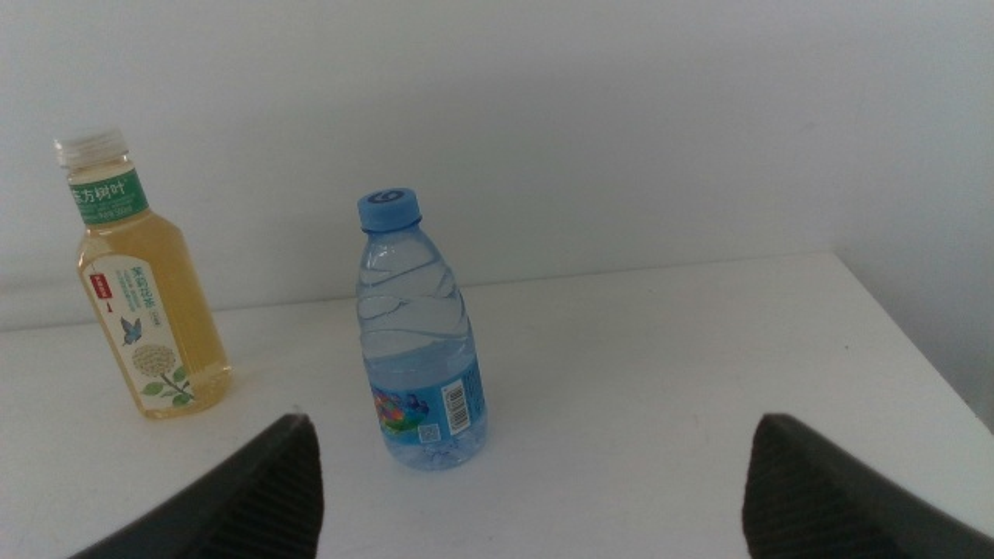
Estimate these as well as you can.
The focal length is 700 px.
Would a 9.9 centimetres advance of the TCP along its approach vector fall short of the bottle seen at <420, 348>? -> yes
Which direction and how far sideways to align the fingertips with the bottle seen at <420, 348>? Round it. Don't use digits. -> left five centimetres
